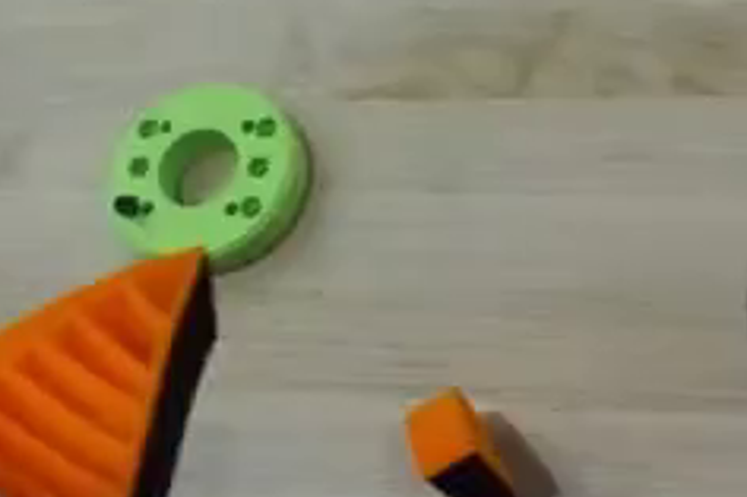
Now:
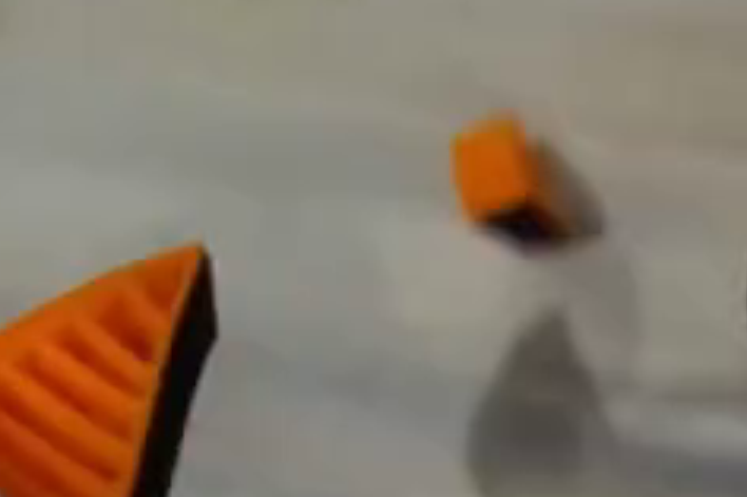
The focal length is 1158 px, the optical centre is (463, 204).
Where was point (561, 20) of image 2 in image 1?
[495, 300]
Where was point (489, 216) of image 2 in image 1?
[439, 475]
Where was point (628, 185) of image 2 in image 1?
[570, 437]
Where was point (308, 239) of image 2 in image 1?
out of view
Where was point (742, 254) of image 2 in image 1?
[680, 489]
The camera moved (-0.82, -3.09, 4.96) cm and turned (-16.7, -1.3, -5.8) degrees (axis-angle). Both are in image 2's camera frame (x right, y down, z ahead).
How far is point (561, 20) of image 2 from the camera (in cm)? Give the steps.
Same point in image 1: (495, 300)
Lens distortion: small
Without the rotation = (495, 300) rotated by (16.7, 1.3, 5.8) degrees = (530, -37)
Disparity in y = -37 - 20 = -57 px
Pixels from centre = -37 - 204 = -241 px
Depth = (focal length · move down - pixels from centre · move ahead) / disparity = (1158 · (-3.09) - (-241) · 4.96) / (-57) = (-3578.22 - (-1195.36)) / (-57) = -2382.86 / (-57) = 41.8 cm
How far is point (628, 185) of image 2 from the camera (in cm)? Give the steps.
Same point in image 1: (570, 437)
Lens distortion: small
Without the rotation = (570, 437) rotated by (16.7, 1.3, 5.8) degrees = (588, 108)
Disparity in y = 108 - 185 = -77 px
Pixels from centre = 108 - 204 = -96 px
Depth = (focal length · move down - pixels from centre · move ahead) / disparity = (1158 · (-3.09) - (-96) · 4.96) / (-77) = (-3578.22 - (-476.16)) / (-77) = -3102.06 / (-77) = 40.3 cm
